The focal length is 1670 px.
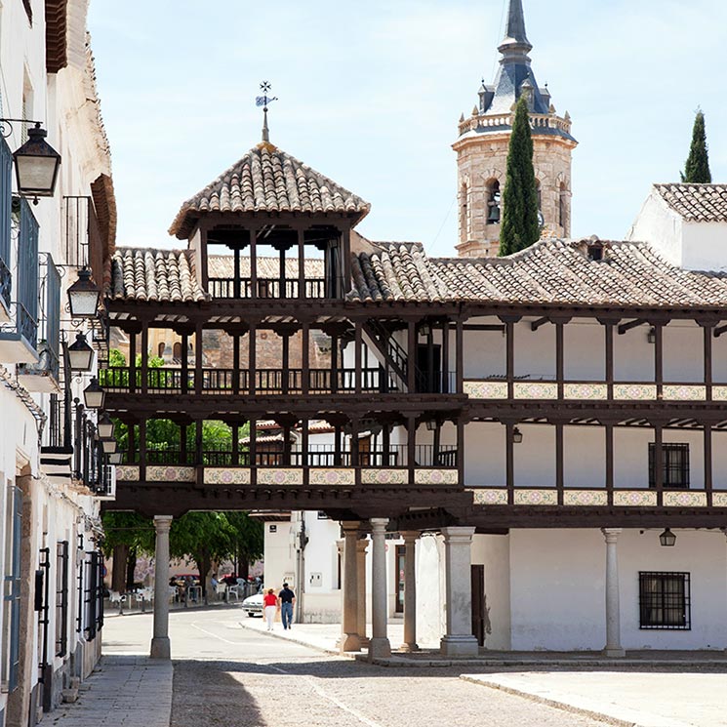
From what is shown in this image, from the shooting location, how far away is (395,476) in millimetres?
36156

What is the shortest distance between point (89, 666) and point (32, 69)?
619 inches

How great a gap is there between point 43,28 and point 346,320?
19638 mm

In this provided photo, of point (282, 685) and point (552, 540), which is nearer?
point (282, 685)

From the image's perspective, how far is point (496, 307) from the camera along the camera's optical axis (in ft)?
123

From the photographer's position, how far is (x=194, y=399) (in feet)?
117

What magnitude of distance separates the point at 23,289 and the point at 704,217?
31648 millimetres

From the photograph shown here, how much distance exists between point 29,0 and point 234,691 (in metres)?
14.1

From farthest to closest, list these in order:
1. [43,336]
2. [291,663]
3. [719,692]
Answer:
1. [291,663]
2. [719,692]
3. [43,336]

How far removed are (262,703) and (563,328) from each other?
16.8 meters

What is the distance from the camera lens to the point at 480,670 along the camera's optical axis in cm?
3231

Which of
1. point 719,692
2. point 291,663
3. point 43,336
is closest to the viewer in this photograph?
point 43,336

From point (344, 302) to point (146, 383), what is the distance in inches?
189

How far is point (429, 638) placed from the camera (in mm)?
44156

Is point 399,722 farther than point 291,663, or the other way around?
point 291,663

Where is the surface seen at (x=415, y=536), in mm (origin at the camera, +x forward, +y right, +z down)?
(39938, 1241, 4143)

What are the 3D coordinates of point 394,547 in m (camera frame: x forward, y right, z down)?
(54.41, 1.02, 6.03)

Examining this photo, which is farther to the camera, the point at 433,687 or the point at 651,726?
the point at 433,687

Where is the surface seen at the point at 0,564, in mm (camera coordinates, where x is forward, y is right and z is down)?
(13680, -2982, 1652)

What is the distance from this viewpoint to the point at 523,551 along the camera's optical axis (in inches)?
1569

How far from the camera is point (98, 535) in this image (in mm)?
35281

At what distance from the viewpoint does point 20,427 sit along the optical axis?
15617 mm

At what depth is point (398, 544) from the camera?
5400 centimetres
